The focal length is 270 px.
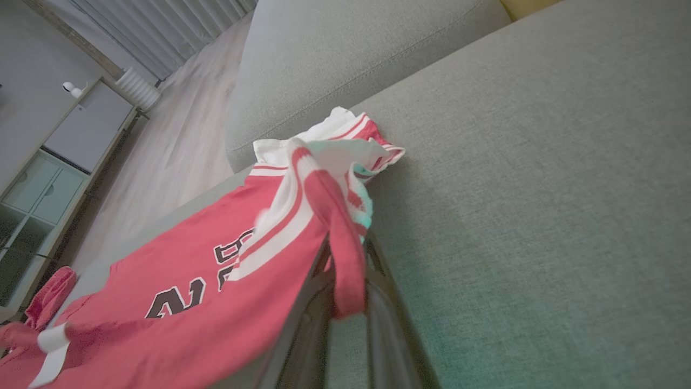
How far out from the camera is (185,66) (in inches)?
117.79

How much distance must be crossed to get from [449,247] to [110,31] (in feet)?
13.962

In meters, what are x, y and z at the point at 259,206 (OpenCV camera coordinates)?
(-0.089, -0.010, 0.272)

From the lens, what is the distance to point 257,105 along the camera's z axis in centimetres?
49.3

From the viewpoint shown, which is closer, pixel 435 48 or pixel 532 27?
pixel 532 27

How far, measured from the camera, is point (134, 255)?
14.00 inches

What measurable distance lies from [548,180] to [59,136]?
2677 mm

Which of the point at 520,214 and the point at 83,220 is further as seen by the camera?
the point at 83,220

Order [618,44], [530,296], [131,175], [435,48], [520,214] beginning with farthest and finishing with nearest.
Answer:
[131,175] → [435,48] → [618,44] → [520,214] → [530,296]

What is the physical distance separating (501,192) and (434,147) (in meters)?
0.065

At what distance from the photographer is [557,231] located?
0.142 meters

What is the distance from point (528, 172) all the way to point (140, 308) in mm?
370

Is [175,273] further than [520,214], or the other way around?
[175,273]

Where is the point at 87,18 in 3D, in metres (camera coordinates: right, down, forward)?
(-2.720, -2.083, 2.595)

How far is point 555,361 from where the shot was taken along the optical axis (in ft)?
0.385

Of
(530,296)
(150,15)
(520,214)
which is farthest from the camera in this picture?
(150,15)

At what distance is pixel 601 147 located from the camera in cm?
15.3

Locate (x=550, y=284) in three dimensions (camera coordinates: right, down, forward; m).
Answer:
(0.104, 0.035, 0.132)

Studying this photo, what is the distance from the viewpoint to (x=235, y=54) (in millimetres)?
2164

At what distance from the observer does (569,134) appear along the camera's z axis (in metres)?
0.166

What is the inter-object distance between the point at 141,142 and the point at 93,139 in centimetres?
32.9

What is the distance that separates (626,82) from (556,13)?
133 millimetres

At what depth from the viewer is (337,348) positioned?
0.164 metres
